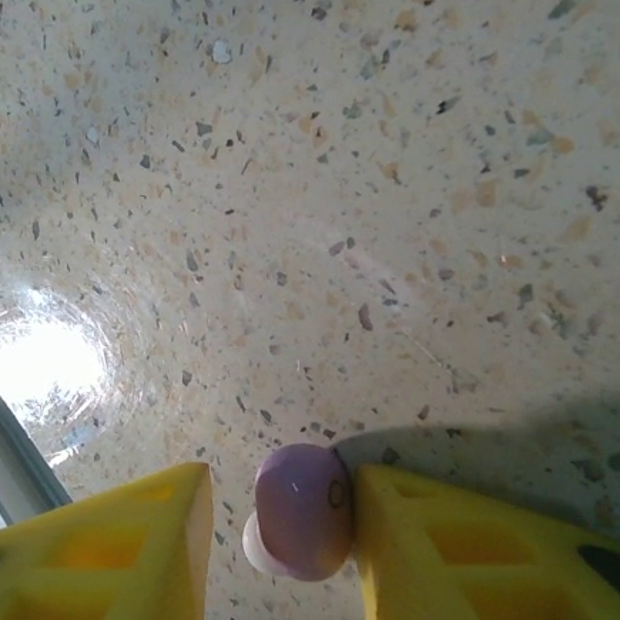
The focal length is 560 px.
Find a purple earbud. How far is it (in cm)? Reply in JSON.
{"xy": [302, 510], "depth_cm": 8.8}
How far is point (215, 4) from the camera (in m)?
0.10
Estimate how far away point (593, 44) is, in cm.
6.2
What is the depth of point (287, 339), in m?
0.10
